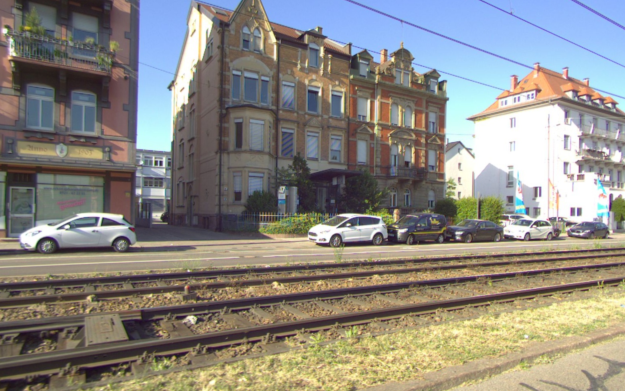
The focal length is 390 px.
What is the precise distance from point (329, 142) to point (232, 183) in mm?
9680

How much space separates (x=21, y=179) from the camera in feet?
57.8

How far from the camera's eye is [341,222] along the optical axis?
21110 mm

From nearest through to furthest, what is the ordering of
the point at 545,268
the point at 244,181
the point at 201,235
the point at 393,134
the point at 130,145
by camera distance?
the point at 545,268 < the point at 130,145 < the point at 201,235 < the point at 244,181 < the point at 393,134

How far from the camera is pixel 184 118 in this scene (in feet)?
121

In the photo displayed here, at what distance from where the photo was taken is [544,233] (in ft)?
101

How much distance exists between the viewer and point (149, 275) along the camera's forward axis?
828cm

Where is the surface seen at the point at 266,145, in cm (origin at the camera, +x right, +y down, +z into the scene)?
(-340, -351, 2925)

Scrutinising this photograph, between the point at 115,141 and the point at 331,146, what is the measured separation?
1836cm

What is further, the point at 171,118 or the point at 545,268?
the point at 171,118

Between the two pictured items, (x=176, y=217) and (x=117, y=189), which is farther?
(x=176, y=217)

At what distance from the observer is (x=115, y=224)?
15.5 m

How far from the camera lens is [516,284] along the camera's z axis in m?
8.46

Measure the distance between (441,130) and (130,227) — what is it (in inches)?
1305

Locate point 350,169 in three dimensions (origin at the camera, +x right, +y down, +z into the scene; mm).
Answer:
(2716, -1815, 28580)

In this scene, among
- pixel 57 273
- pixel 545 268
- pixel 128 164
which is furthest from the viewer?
pixel 128 164

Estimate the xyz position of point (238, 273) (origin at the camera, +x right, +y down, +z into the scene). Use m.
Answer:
(-1.72, 1.73, 9.05)

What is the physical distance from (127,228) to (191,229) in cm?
1107

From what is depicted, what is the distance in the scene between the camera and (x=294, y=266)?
10038 millimetres

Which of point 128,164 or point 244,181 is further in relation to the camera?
point 244,181

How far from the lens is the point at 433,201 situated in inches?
1569

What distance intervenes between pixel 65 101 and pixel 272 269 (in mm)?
15221

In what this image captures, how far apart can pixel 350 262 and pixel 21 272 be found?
780cm
